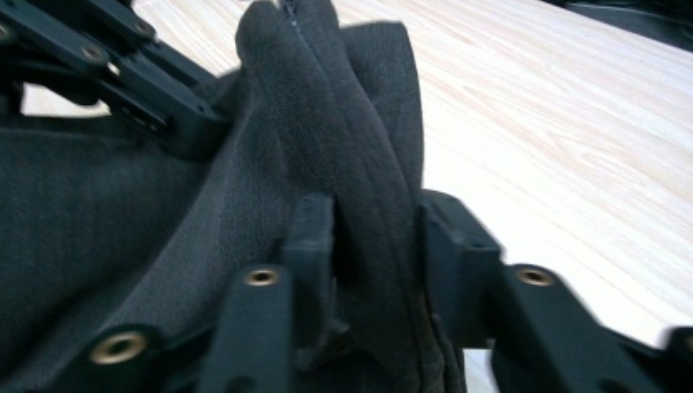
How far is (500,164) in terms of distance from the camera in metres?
0.235

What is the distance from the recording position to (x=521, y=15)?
0.352 m

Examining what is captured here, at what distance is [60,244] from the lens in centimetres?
12.6

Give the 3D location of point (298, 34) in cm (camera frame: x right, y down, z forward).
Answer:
(-1.4, -4.6, 10.2)

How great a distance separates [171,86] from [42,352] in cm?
10.8

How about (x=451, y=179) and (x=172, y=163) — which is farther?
(x=451, y=179)

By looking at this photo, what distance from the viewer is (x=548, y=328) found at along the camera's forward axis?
0.054 m

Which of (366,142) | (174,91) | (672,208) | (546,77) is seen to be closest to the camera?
(366,142)

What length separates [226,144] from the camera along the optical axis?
14.7 centimetres

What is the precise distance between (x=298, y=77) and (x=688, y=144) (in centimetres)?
27.5

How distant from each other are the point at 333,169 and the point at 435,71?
0.236 m

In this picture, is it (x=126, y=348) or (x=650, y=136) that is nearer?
(x=126, y=348)

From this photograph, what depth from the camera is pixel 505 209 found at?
0.698 ft

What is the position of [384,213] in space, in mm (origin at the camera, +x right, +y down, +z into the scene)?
(10, 4, 95)

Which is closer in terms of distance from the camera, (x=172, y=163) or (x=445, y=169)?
(x=172, y=163)

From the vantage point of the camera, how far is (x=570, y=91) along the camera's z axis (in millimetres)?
277

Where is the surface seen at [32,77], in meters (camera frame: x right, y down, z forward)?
(-0.107, -0.040, 0.121)

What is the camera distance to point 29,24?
0.113m

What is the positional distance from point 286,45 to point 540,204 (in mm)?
179

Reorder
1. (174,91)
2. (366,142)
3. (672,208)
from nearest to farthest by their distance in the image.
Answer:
(366,142) < (174,91) < (672,208)

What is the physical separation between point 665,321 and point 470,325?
0.523ft

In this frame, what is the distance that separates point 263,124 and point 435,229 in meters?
0.069

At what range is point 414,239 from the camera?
9.6cm
